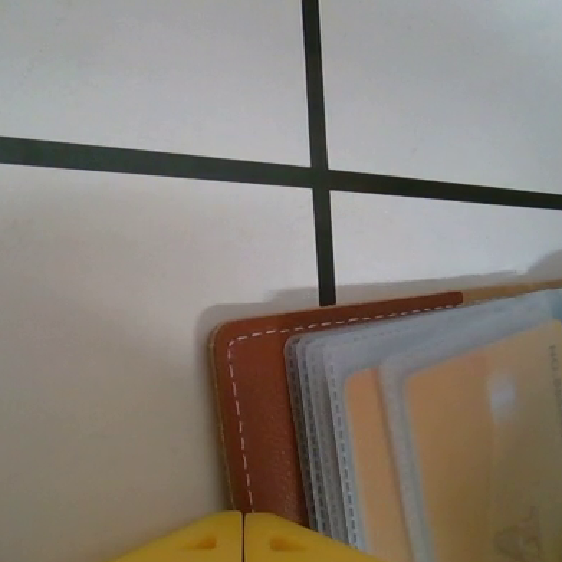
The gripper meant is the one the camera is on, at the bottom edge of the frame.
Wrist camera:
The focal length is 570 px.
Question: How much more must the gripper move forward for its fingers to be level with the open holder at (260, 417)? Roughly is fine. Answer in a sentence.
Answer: In the gripper's forward direction, the gap from the tips to the open holder at (260, 417) measures 7 mm.

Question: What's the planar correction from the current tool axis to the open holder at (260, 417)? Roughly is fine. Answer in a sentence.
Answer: The alignment correction needed for the open holder at (260, 417) in the gripper frame is 3 mm to the right and 19 mm up.

